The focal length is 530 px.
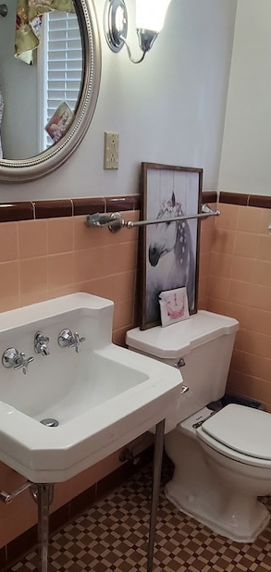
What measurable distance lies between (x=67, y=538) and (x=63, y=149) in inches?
52.3

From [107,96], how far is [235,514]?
1.52 metres

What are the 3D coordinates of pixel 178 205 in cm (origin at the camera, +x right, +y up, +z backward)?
(17, 30, -208)

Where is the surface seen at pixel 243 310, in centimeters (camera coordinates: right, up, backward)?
(48, -12, -233)

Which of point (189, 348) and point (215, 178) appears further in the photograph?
point (215, 178)

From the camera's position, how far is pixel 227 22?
2177 millimetres

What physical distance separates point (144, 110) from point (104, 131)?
223 mm

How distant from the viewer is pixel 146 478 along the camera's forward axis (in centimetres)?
222

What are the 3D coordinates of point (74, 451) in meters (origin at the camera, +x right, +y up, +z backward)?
(-0.13, -0.35, -1.07)

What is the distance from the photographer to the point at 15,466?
1.11m

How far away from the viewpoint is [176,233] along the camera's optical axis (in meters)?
2.08

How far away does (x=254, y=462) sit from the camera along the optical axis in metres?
1.70

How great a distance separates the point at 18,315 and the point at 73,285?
10.8 inches

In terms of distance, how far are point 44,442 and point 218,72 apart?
5.54 ft

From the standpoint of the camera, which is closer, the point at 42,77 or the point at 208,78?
the point at 42,77

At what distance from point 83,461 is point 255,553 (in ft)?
3.46

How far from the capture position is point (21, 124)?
4.77 ft

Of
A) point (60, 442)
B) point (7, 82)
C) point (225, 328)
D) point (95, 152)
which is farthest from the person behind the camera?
point (225, 328)

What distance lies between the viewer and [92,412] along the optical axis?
1.19 m

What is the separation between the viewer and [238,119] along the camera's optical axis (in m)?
2.25

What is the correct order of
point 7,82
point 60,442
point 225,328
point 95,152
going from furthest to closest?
1. point 225,328
2. point 95,152
3. point 7,82
4. point 60,442

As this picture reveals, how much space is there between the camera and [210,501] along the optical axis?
1982 millimetres

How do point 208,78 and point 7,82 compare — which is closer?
point 7,82
